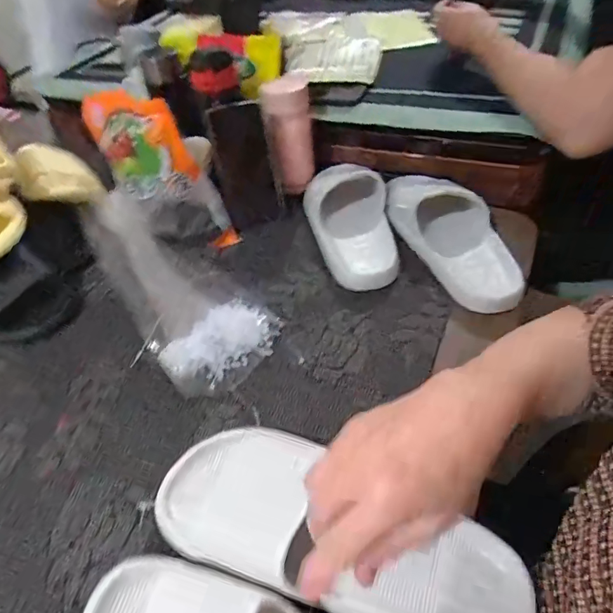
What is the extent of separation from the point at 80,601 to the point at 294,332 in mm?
301

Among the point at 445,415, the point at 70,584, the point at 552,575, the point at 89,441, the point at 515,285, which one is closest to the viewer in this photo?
the point at 445,415

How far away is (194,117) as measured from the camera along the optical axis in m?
0.667

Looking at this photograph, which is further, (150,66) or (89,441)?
(150,66)

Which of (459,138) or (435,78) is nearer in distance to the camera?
(459,138)

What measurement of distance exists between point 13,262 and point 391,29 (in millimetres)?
852

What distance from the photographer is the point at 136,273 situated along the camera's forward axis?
0.592m

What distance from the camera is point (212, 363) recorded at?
0.479 meters

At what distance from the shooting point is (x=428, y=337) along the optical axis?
0.481 metres

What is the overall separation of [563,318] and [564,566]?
0.180 metres

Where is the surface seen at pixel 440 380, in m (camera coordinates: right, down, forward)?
(0.087, 0.048, 0.290)

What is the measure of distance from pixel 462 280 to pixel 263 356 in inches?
9.71

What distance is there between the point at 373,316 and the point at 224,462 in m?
0.225

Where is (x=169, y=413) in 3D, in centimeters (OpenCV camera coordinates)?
(-13.8, 10.8, 45.0)

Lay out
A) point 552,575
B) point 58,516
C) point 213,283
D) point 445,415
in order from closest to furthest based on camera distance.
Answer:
1. point 445,415
2. point 552,575
3. point 58,516
4. point 213,283

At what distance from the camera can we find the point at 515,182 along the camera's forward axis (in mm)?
629

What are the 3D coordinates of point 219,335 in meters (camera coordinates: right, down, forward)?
(-0.096, 0.032, 0.494)

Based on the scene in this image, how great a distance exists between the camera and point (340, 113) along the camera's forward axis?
0.649 m

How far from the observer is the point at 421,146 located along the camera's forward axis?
2.117 ft

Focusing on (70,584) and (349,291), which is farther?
(349,291)

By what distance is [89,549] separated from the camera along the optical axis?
37.2 cm

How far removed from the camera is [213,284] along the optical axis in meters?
0.569

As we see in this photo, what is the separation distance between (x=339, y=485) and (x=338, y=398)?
0.656ft
